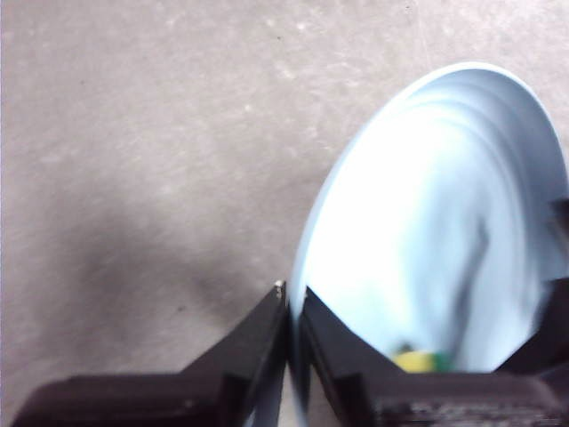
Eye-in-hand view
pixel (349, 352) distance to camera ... 8.6 centimetres
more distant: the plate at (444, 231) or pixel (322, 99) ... pixel (322, 99)
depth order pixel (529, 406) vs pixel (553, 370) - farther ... pixel (553, 370)
